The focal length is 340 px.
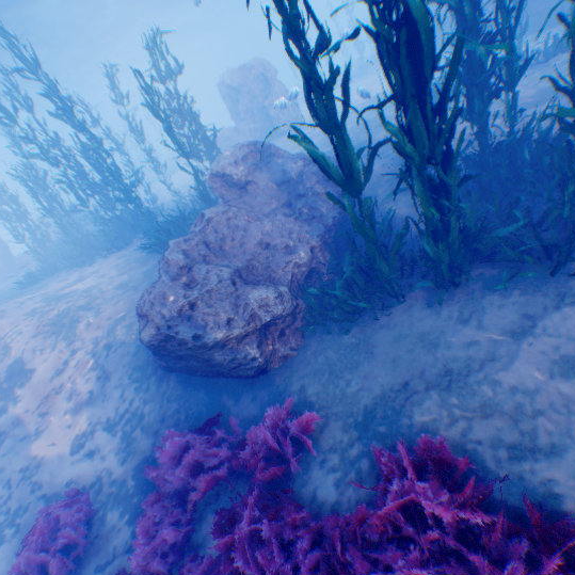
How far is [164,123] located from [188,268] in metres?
5.11

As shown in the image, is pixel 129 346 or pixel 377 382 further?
pixel 129 346

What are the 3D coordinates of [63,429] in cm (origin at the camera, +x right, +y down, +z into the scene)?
(-505, 320, 747)

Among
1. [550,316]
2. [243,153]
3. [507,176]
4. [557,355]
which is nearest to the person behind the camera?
[557,355]

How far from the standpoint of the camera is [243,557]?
3.86 metres

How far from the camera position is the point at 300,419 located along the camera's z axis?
16.1ft

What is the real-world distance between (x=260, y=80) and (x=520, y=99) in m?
15.9

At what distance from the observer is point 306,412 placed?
16.0ft

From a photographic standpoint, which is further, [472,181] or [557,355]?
[472,181]

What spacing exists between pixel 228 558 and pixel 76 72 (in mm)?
48209

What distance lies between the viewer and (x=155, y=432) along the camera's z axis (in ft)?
22.6

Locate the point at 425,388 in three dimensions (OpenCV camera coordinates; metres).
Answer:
(1.91, 1.42, 4.76)

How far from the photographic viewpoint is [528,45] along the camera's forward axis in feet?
41.6

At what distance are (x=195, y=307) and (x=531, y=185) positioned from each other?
614cm

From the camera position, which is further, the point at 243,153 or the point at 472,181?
the point at 243,153

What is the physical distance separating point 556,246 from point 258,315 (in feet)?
15.2

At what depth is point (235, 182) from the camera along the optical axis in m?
9.16

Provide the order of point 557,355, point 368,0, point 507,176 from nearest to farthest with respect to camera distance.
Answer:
1. point 368,0
2. point 557,355
3. point 507,176

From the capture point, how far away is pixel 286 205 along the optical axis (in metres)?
8.43

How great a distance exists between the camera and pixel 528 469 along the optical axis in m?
3.45

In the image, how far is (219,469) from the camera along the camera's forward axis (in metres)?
5.10

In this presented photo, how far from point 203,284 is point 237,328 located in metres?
1.14

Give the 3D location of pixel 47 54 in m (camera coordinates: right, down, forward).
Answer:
(-20.58, -19.85, 29.46)
